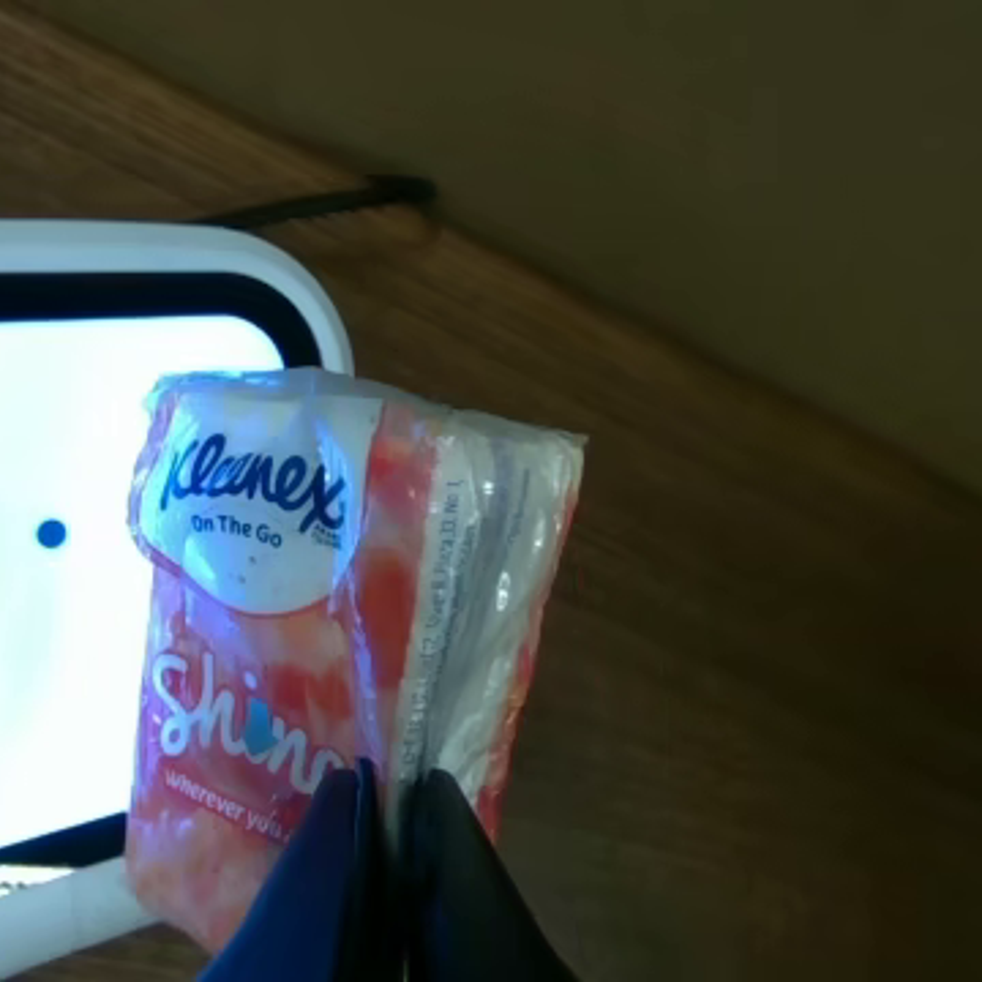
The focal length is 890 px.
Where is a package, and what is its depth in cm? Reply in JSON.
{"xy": [353, 508], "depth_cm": 9.2}
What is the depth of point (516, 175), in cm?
25.5
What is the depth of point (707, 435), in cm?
31.0
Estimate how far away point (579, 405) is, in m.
0.286
